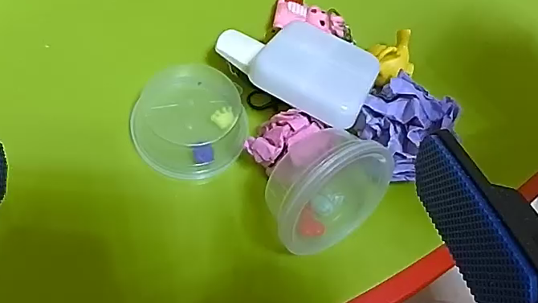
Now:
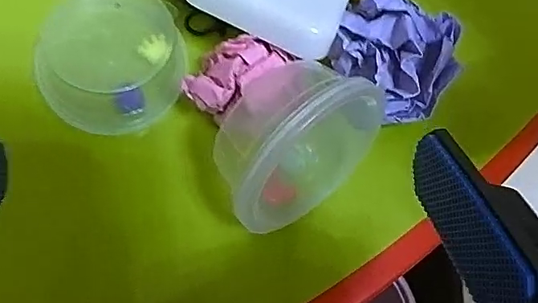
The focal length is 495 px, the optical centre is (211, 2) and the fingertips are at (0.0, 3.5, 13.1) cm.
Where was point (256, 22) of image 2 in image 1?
[301, 100]
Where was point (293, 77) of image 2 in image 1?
[327, 141]
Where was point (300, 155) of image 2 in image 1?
[329, 200]
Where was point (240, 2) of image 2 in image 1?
[290, 85]
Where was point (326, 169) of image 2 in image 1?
[349, 211]
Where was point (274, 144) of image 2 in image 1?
[307, 185]
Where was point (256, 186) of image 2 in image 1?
[293, 217]
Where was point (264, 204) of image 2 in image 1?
[300, 234]
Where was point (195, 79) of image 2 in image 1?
[254, 139]
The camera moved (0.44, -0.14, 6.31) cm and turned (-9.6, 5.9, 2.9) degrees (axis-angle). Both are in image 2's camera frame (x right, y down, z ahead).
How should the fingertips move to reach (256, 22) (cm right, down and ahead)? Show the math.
In image 1: (301, 100)
Lens distortion: too large to triangulate
Depth by eye: about 16.5 cm
Right of the camera = (x - centre x) * depth / focal length = (256 - 211) * 16.5 / 495 = 1.5 cm
Down from the camera = (y - centre y) * depth / focal length = (22 - 2) * 16.5 / 495 = 0.7 cm
From the fingertips = (right, down, depth) - fingertips = (1.5, 0.7, 16.5) - (0.0, 3.5, 13.1) = (1.5, -2.8, 3.4) cm
Would the fingertips close on that exact spot? no
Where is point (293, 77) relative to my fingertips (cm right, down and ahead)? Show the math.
In image 1: (327, 141)
Lens distortion: too large to triangulate
Depth by eye: about 14.7 cm
Right of the camera = (x - centre x) * depth / focal length = (293 - 211) * 14.7 / 495 = 2.4 cm
Down from the camera = (y - centre y) * depth / focal length = (77 - 2) * 14.7 / 495 = 2.2 cm
From the fingertips = (right, down, depth) - fingertips = (2.4, 2.2, 14.7) - (0.0, 3.5, 13.1) = (2.4, -1.3, 1.6) cm
Would the fingertips close on that exact spot? no
